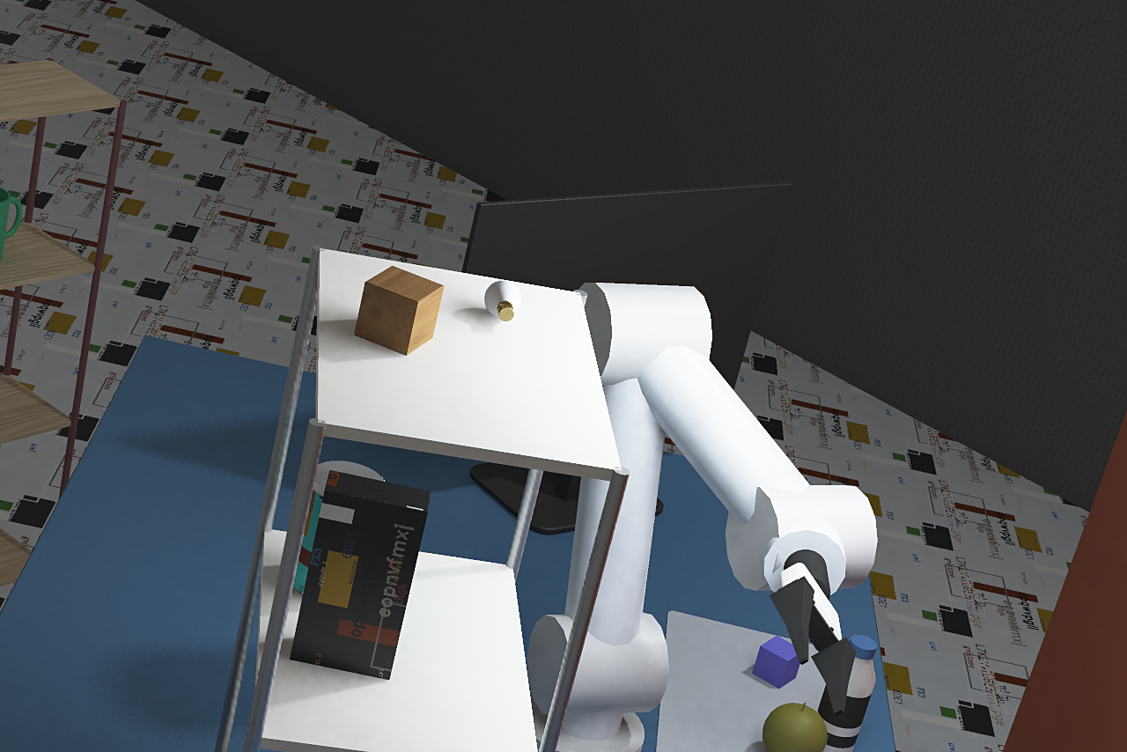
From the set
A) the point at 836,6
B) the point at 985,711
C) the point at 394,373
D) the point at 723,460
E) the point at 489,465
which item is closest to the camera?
the point at 394,373

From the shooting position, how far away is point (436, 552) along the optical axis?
282.4cm

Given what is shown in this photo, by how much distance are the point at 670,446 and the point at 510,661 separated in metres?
2.857

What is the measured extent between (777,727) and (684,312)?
491 mm

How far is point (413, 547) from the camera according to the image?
194.3 cm

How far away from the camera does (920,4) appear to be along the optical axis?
5.117 m

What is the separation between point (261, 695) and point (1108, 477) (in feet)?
5.434

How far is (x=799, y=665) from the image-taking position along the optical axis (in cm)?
273.4

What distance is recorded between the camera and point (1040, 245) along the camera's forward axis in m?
5.040

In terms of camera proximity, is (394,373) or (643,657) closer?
(394,373)

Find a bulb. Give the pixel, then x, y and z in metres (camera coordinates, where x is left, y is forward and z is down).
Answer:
[503,299], at (0.051, 1.993, -0.065)

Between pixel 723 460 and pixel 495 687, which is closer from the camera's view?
pixel 495 687

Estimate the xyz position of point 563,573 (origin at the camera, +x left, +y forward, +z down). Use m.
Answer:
(0.001, 2.847, 0.241)

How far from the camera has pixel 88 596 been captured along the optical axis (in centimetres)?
256.5

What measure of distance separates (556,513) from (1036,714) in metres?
0.800

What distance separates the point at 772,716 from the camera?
255.7cm

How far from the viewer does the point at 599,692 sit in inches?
95.34

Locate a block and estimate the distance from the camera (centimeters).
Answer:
(399, 310), 189.1 centimeters

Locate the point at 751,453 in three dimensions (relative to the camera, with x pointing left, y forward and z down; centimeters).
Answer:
(-18.9, 234.4, 7.7)
